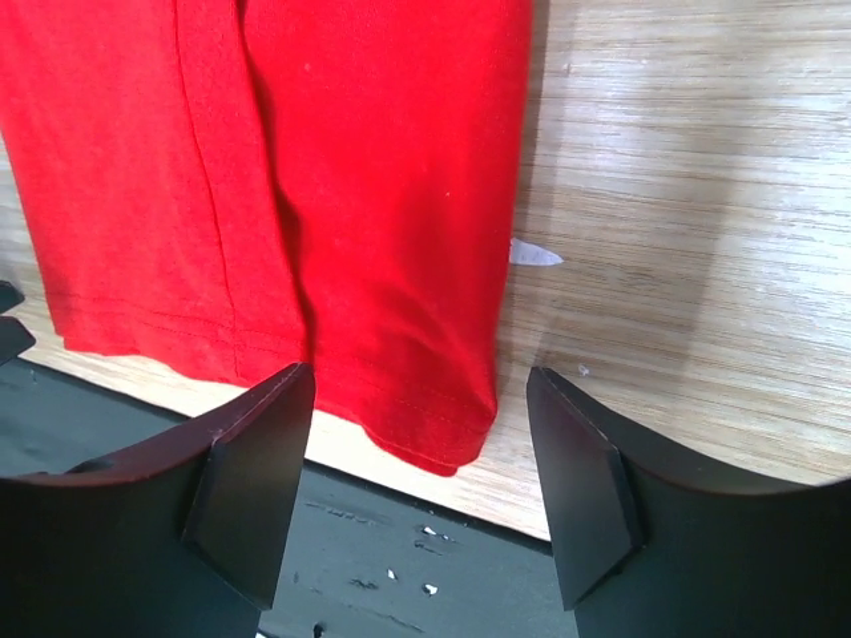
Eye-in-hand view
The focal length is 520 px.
[request] Would you need to add to the red cloth seen at column 263, row 185's x-coordinate to reach the centre's x?
A: no B: yes
[reply] B
[request] The red cloth seen at column 263, row 185 would end up on which side, left or right, if the picture were turned through 360°?
A: right B: left
[reply] B
